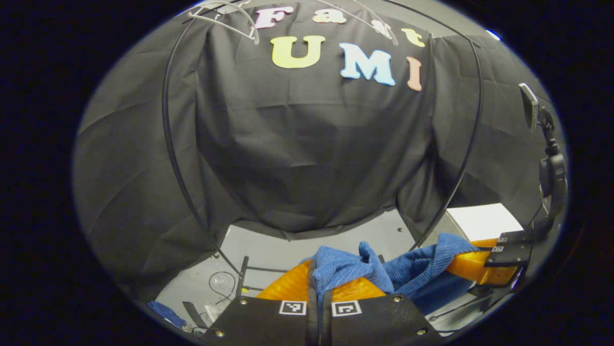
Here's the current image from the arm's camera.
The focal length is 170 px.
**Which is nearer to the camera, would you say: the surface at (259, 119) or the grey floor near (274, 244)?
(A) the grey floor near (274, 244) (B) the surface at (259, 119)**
B

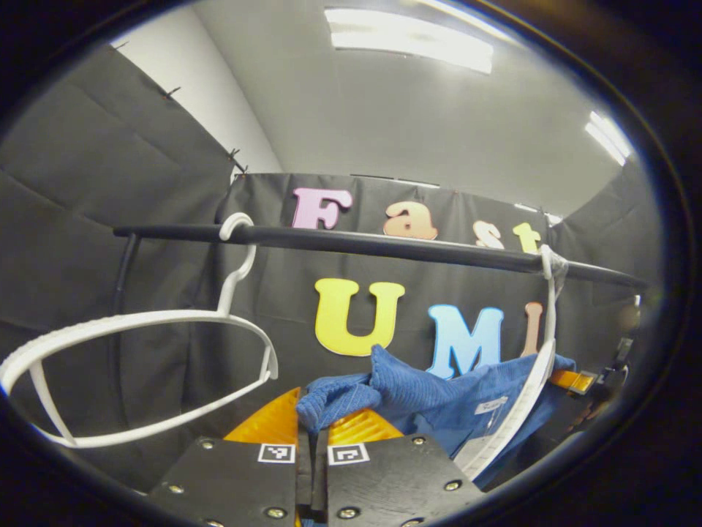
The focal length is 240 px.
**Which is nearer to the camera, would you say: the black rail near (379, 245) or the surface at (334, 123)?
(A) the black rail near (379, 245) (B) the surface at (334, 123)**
A

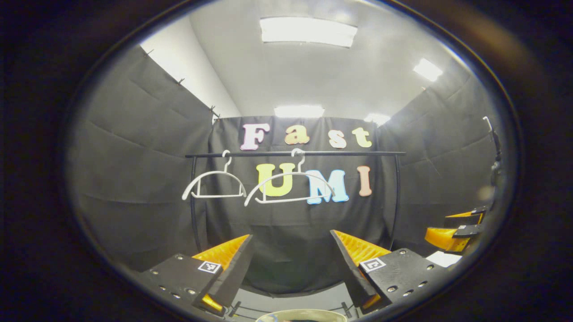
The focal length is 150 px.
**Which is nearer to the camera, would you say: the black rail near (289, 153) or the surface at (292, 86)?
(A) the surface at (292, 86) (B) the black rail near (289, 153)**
B

